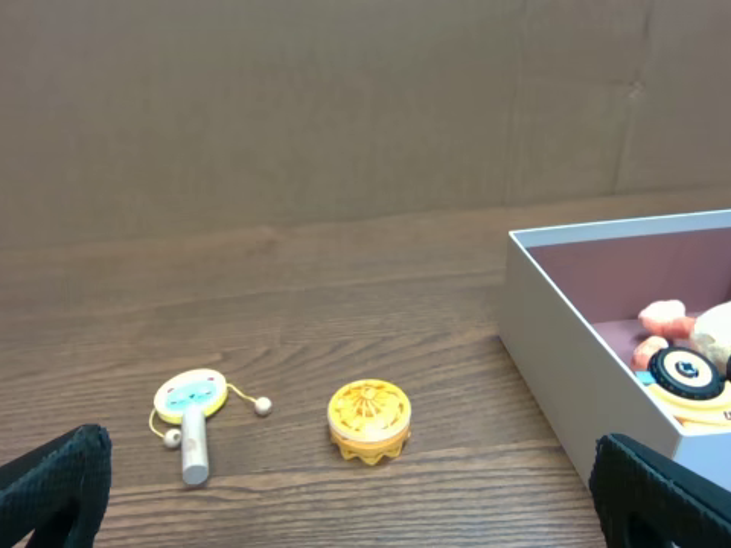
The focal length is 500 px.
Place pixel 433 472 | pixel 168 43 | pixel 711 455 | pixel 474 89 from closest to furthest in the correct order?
pixel 711 455, pixel 433 472, pixel 168 43, pixel 474 89

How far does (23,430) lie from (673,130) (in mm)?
729

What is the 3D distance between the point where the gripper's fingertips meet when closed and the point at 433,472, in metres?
0.215

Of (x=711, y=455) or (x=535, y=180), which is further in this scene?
(x=535, y=180)

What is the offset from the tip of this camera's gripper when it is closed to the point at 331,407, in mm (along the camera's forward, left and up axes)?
(213, 18, -49)

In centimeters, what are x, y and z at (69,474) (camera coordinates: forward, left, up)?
(8.0, 4.9, -3.3)

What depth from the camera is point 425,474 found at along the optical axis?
0.946ft

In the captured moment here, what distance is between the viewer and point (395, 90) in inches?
21.74

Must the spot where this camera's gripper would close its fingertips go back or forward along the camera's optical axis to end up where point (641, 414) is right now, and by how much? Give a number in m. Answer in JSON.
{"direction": "forward", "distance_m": 0.117}

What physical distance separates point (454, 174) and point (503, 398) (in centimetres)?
33.9

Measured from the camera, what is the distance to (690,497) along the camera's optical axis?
7.0 cm

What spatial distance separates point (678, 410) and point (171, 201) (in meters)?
0.542

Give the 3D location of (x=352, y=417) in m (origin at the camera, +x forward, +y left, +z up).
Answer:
(0.300, 0.008, -0.087)

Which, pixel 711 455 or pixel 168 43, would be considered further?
pixel 168 43

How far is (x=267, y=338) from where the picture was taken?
41.2 cm

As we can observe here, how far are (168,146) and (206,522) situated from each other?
0.428 m

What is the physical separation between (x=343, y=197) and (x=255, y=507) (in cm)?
40.4

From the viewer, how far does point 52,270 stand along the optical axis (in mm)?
547

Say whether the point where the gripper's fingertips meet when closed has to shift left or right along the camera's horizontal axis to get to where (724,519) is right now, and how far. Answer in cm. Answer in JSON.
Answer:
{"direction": "right", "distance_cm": 5.0}

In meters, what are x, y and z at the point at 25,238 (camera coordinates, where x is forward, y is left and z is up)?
(0.597, 0.421, 0.044)

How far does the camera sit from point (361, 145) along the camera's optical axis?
0.579m

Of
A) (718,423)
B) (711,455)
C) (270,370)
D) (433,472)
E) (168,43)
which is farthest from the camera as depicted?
(168,43)

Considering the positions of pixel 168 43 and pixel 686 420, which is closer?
pixel 686 420

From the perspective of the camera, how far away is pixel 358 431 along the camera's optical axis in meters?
0.291

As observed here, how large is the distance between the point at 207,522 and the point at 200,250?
0.358 metres

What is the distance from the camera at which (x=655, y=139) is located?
24.04 inches

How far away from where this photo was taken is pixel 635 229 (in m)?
0.366
